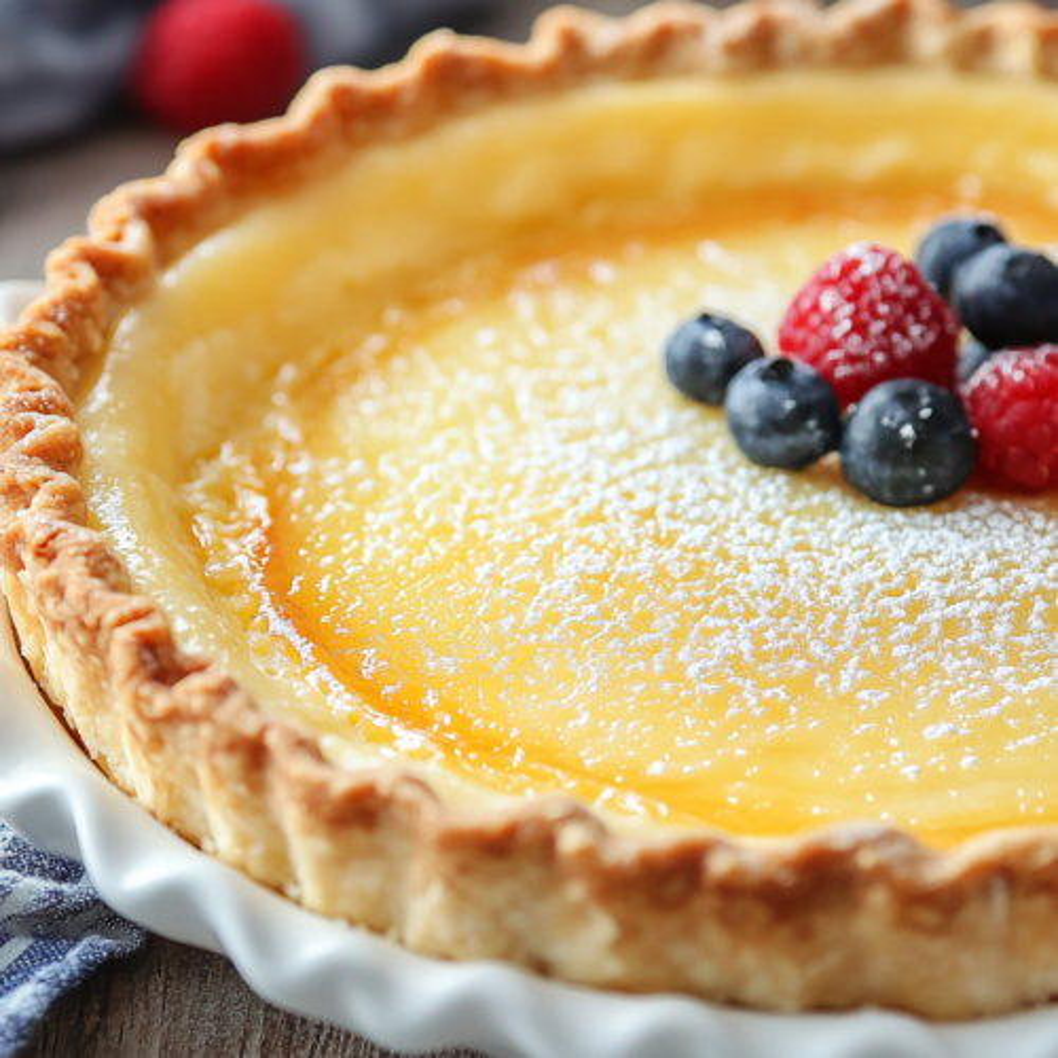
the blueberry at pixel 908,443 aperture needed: 0.6 in
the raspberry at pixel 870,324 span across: 0.8 in
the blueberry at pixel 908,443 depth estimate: 10.4 in
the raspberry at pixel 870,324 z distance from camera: 10.9 in
